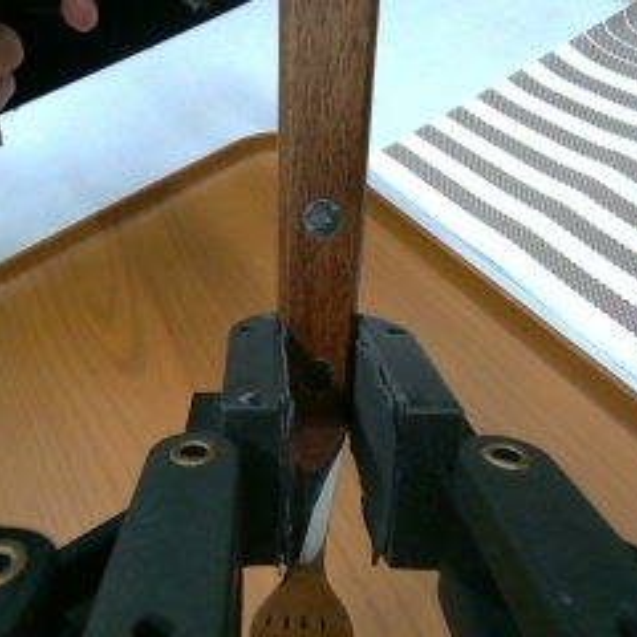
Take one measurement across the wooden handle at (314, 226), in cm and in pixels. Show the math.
True span ~ 1.2 cm
Endpoints: (280, 226), (362, 226)
Span in pixels = 362 - 280 = 82 px
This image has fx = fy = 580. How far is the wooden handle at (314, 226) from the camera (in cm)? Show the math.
Depth = focal length * true span / span in pixels = 580 * 1.2 / 82 = 8.5 cm
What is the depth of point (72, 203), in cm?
36.9
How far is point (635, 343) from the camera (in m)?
0.216
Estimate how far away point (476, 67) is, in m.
0.358
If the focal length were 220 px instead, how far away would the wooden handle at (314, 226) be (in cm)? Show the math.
Depth = focal length * true span / span in pixels = 220 * 1.2 / 82 = 3.2 cm
